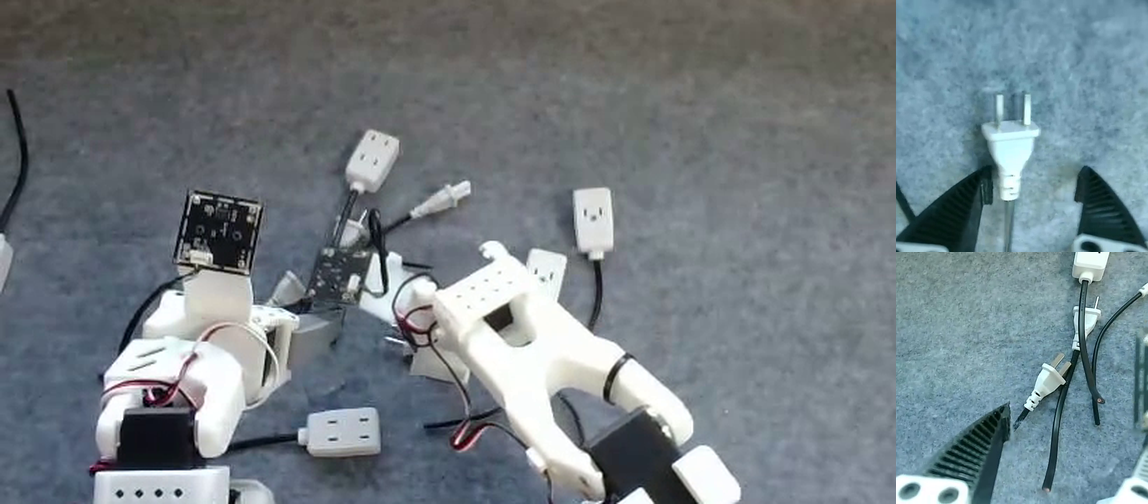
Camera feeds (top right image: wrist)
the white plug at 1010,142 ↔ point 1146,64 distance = 73 mm
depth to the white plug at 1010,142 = 113 mm
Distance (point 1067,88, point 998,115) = 35 mm
